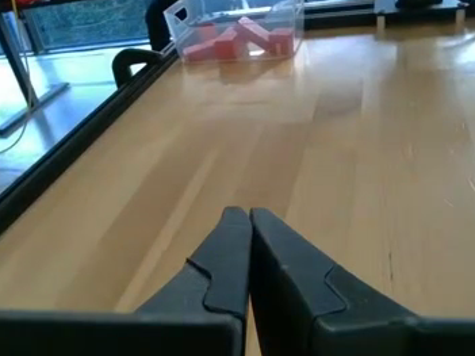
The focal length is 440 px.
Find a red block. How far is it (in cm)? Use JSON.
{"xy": [253, 33], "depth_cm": 63.0}
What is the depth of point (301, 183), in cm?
36.2
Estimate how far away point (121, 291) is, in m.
0.297
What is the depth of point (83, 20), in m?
3.918
